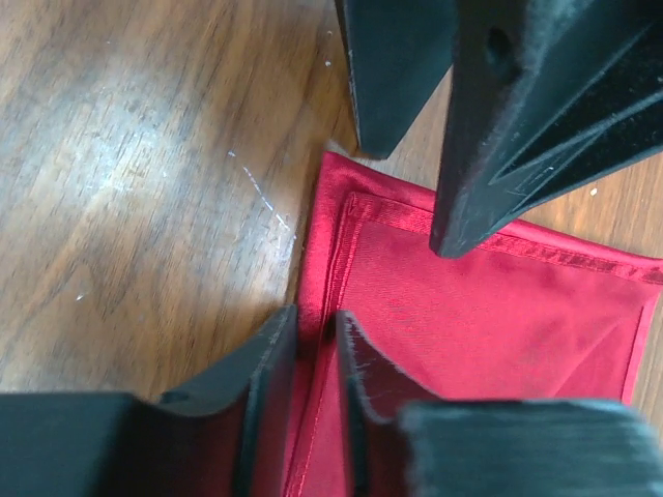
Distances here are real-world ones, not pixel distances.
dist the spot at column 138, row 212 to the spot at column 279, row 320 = 0.06 meters
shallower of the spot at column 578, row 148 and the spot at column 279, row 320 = the spot at column 578, row 148
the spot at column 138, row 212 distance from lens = 0.13 meters
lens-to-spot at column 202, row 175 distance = 0.14 meters
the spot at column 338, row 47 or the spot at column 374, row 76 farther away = the spot at column 338, row 47
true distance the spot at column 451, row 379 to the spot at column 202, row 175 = 0.14 meters
